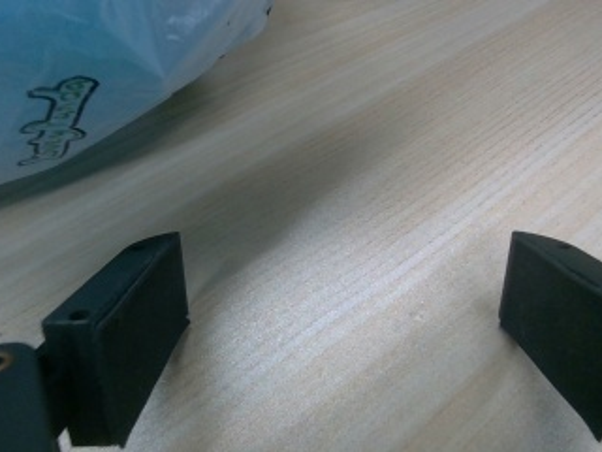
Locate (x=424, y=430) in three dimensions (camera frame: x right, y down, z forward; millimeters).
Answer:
(28, 46, 91)

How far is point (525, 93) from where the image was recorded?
0.142 m

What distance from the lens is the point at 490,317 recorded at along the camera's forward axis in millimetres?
103

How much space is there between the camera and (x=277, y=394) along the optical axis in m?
0.095

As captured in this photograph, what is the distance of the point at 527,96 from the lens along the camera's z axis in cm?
14.1

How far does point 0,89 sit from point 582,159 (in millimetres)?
155

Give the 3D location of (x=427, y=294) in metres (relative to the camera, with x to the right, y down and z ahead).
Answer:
(0.034, 0.018, 0.107)

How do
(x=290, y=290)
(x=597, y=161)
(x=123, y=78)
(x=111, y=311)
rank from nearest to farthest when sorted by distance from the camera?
(x=111, y=311), (x=123, y=78), (x=290, y=290), (x=597, y=161)

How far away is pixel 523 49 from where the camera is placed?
154mm

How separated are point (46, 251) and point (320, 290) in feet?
0.251

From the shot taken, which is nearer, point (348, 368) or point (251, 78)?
point (348, 368)

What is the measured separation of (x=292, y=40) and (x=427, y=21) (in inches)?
2.19

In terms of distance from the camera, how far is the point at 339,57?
0.498ft

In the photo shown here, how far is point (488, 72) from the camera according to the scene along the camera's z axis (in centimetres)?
14.8

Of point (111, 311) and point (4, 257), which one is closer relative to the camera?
point (111, 311)

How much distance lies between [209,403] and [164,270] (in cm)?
3.6

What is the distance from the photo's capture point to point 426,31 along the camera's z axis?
0.159 m

